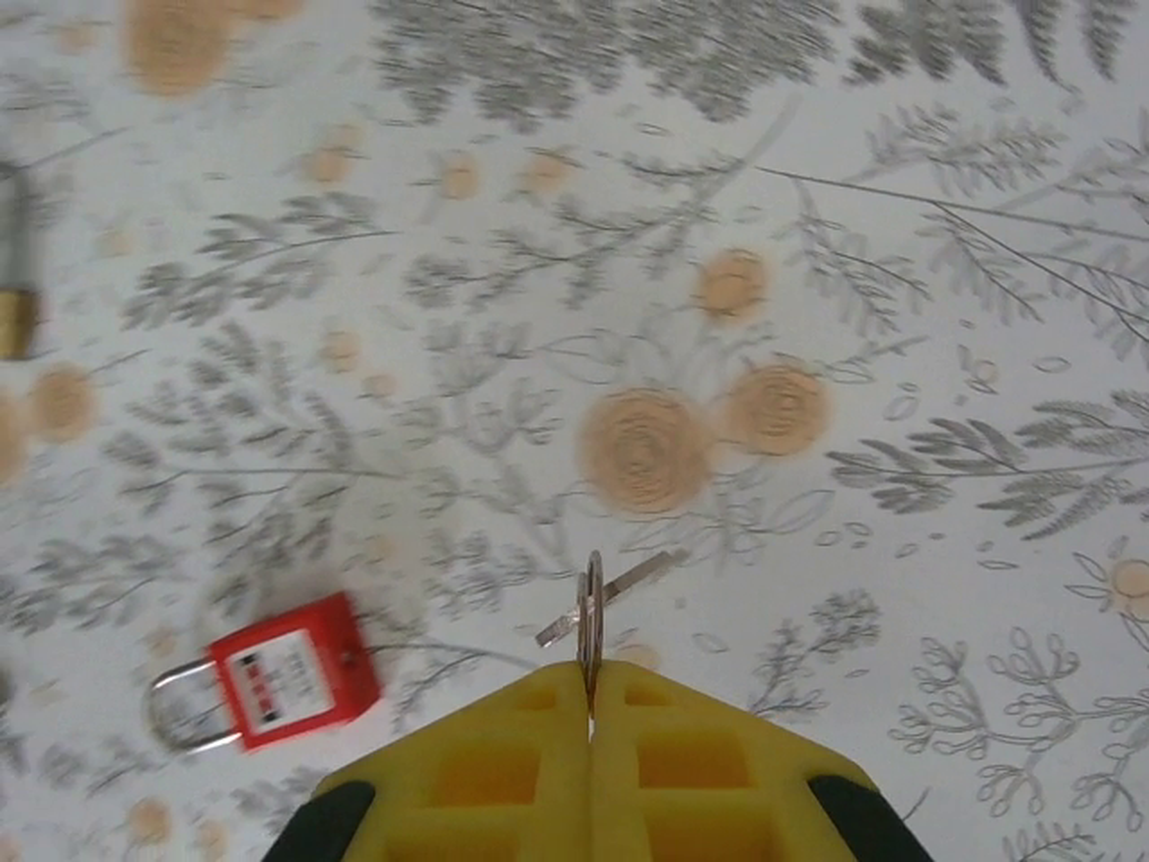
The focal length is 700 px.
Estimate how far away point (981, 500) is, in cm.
19.4
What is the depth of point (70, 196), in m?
0.26
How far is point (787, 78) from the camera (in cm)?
20.0
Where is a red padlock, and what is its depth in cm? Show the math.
Position in the image: (291, 672)
Endpoints: (239, 631), (280, 740)
Apparent size = sqrt((280 - 239)**2 + (740 - 631)**2) = 116 px
Actual size ~ 3.8 cm
Distance from the camera = focal length * actual size / apparent size = 700 * 3.8 / 116 = 22.9 cm
